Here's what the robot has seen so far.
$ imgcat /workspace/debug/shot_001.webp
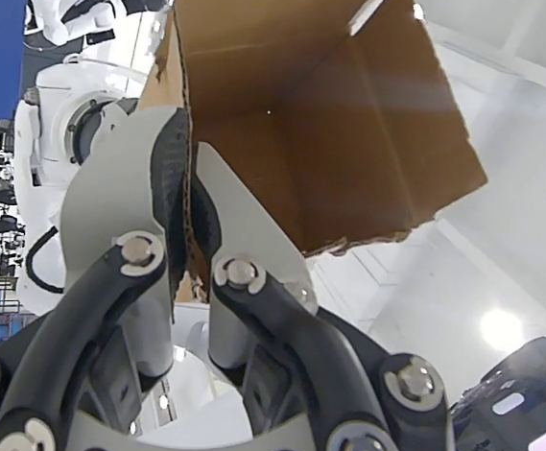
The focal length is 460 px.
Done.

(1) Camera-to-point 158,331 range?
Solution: approx. 9.6 centimeters
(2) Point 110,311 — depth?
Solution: approx. 8.1 centimeters
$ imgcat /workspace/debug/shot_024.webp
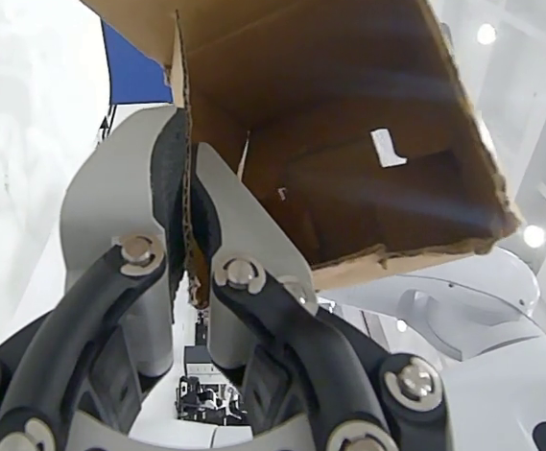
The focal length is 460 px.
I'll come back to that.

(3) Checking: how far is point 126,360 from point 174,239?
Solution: approx. 3.1 centimeters
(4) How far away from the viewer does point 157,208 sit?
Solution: approx. 10.2 centimeters
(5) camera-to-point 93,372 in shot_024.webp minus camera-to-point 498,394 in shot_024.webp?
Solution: approx. -35.6 centimeters
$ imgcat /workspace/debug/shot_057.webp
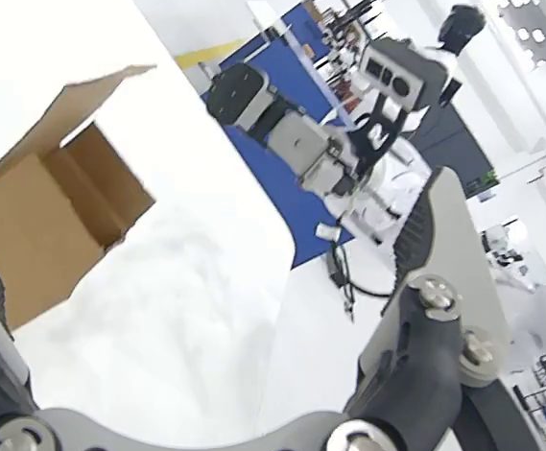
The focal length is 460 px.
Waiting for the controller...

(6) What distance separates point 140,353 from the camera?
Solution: approx. 38.9 centimeters
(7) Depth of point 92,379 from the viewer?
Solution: approx. 33.3 centimeters
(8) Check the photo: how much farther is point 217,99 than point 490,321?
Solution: approx. 29.2 centimeters
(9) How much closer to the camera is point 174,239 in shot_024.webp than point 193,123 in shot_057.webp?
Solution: 61.1 centimeters
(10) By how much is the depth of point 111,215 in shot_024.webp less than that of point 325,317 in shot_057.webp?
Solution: 302.6 centimeters
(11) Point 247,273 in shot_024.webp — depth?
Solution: approx. 9.1 centimeters
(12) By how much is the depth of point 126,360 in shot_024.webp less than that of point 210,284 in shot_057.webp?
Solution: 45.0 centimeters
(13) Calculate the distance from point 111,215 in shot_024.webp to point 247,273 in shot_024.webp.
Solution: approx. 3.2 centimeters
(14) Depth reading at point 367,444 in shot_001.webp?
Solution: approx. 6.8 centimeters
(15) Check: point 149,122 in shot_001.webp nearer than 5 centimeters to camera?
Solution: nope
